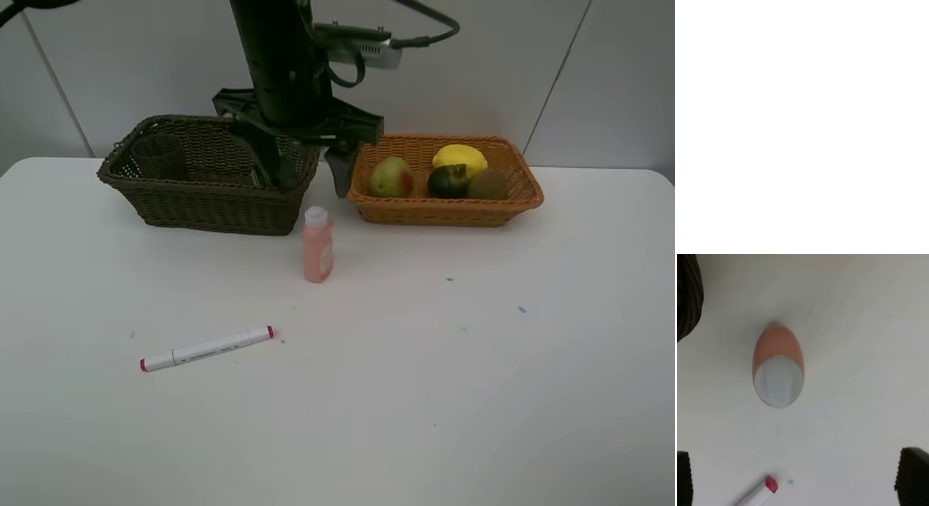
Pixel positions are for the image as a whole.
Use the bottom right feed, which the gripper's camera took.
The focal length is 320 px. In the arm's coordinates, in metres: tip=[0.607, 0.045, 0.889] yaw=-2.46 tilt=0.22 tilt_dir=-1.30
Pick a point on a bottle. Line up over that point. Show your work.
Bottle: pixel (778, 365)
Spot straight below the gripper: (772, 380)
Gap right in the image ≈ -0.002 m
Gap up in the image ≈ 0.028 m
Image right, in the arm's axes = (cos(yaw), sin(yaw)) = (cos(-2.46), sin(-2.46)) = (-0.777, -0.630)
Image up, in the arm's axes = (-sin(yaw), cos(yaw)) = (0.630, -0.777)
Move = gap right × image right + gap up × image up = -0.002 × (-0.777, -0.630) + 0.028 × (0.630, -0.777) = (0.019, -0.020) m
Goal = tip + move = (0.607, 0.045) + (0.019, -0.020) = (0.626, 0.025) m
Length of the move = √(0.019² + (-0.020)²) = 0.028 m
Lined up before the move (within 0.02 m)? 0.028 ≥ 0.02, so no
